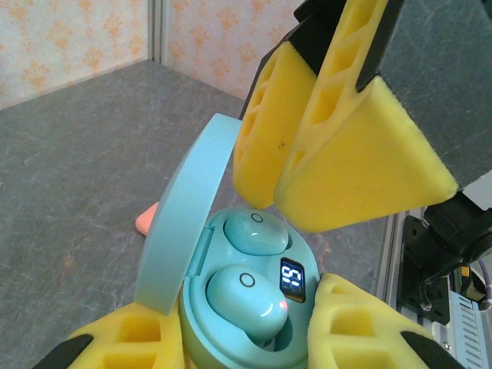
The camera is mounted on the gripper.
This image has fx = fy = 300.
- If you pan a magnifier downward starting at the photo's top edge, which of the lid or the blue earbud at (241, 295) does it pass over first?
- the lid
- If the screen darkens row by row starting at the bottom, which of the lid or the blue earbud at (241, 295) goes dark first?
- the blue earbud
